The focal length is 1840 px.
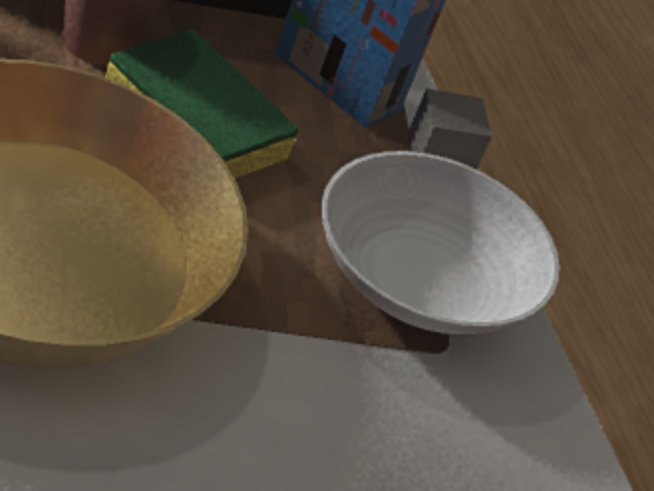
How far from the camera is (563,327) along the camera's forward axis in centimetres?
224.6

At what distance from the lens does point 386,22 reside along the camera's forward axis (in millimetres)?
1211

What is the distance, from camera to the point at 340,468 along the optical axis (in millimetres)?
1027

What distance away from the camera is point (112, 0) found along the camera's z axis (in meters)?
1.180

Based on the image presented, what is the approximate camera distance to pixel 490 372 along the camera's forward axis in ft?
3.672

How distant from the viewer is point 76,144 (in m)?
1.149
